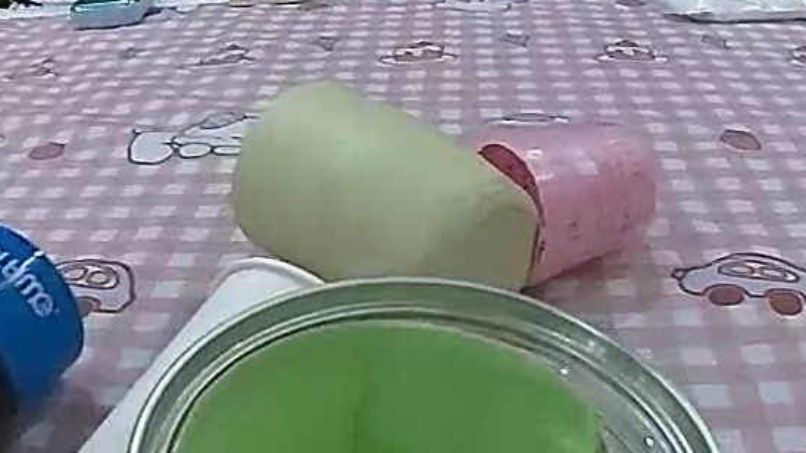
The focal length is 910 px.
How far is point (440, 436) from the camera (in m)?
0.125
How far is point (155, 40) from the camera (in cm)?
69.9
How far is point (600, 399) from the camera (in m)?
0.117
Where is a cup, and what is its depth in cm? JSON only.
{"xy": [584, 180], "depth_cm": 35.0}
